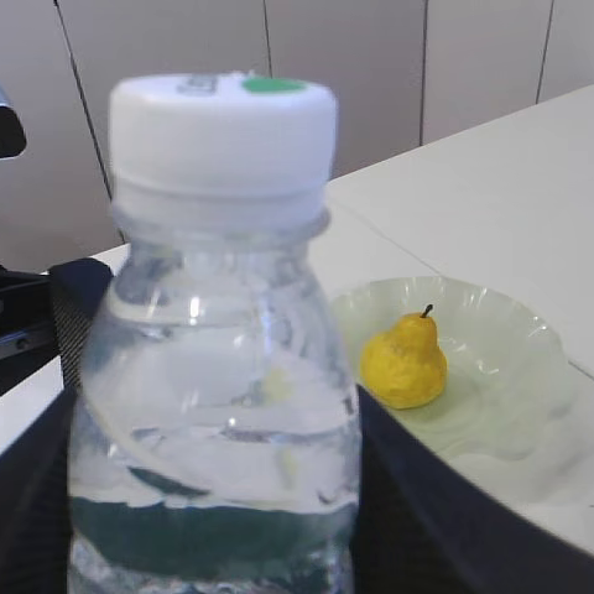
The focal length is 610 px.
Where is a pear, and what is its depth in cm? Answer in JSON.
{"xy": [404, 361], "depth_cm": 54.7}
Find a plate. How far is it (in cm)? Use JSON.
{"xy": [484, 373], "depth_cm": 59.5}
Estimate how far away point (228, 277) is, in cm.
10.2
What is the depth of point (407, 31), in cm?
148.1
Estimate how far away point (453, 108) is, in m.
1.521
